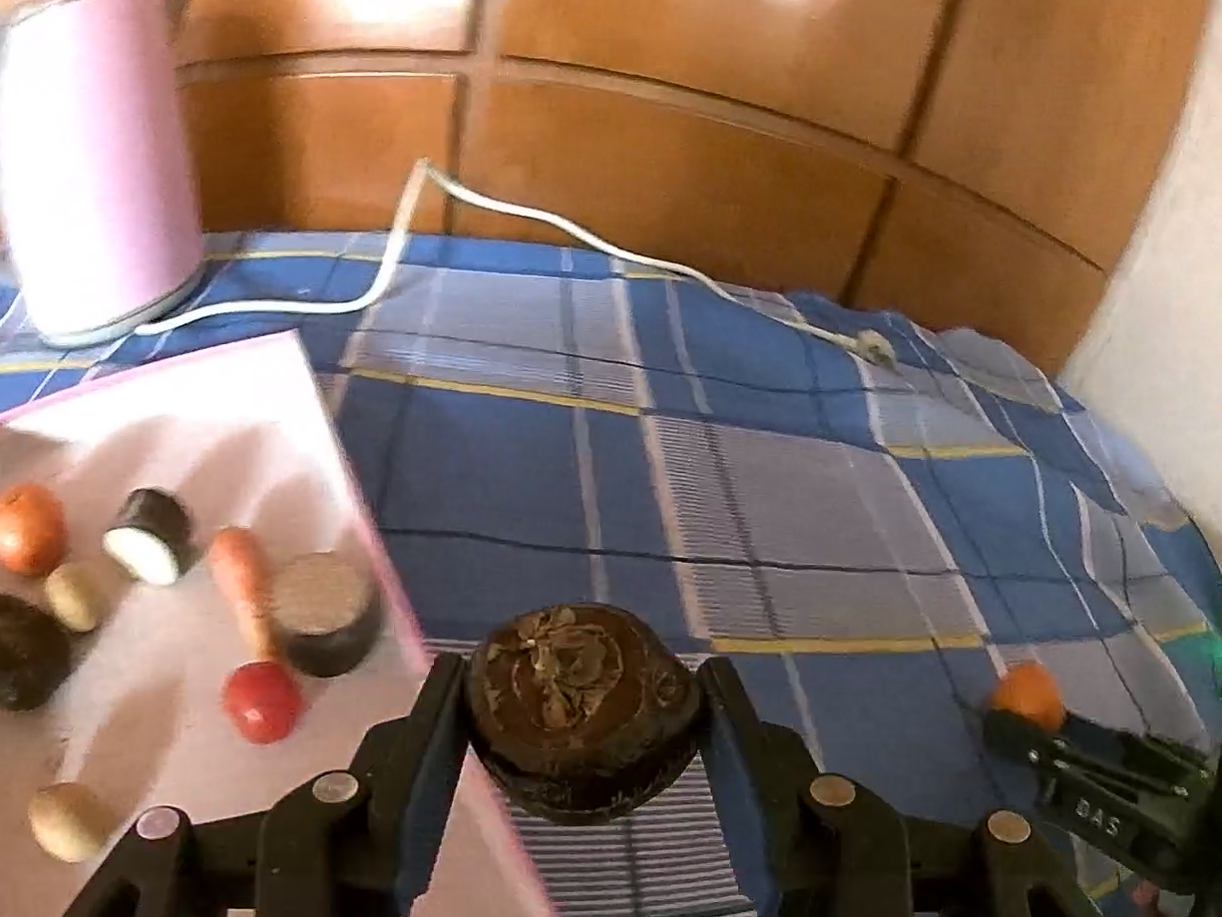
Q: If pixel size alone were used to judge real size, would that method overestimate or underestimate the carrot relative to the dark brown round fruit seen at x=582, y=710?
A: underestimate
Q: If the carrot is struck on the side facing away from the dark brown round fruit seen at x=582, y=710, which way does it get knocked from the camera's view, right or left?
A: right
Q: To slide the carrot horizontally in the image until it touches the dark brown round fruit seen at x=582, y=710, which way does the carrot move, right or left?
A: right
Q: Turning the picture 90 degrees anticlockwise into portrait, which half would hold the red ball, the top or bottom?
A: bottom
